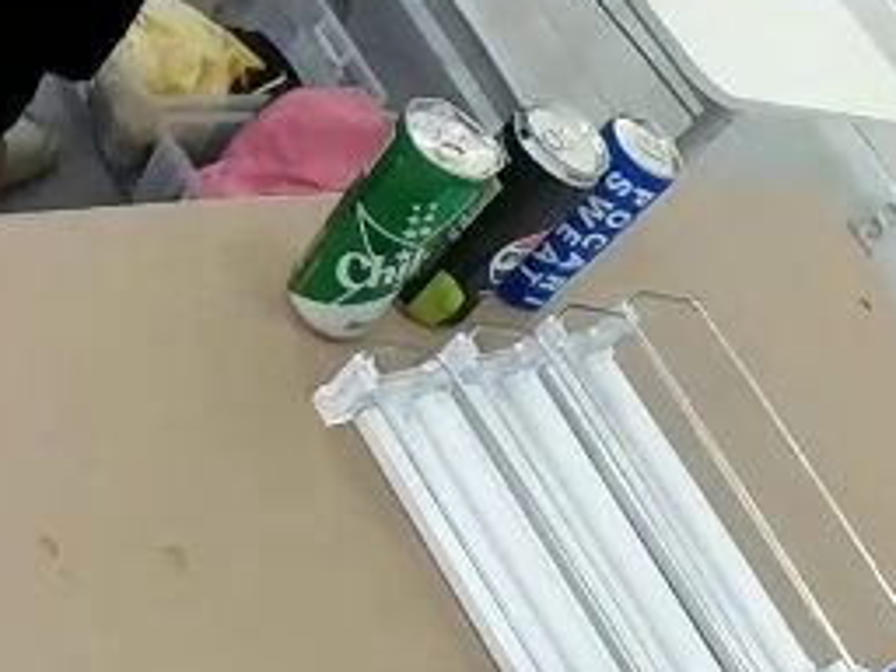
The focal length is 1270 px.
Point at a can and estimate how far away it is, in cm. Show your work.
Pixel: (435, 169)
Edge pixels: (346, 190), (429, 249)
Size in pixels = sqrt((429 - 346)**2 + (249 - 190)**2) = 102 px
Physical size ~ 4.9 cm
Distance from the camera = focal length * physical size / size in pixels = 1270 * 4.9 / 102 = 61.0 cm
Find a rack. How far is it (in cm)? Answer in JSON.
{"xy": [666, 649], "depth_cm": 67.3}
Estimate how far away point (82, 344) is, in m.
0.549
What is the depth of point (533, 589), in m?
0.634
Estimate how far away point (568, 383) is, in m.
0.743
